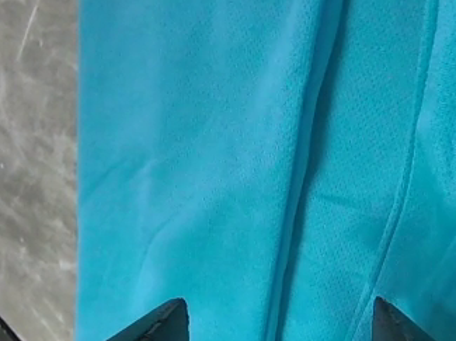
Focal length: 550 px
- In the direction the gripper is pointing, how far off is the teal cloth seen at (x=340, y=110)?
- 0.063 m.
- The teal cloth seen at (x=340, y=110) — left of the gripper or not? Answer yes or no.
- no
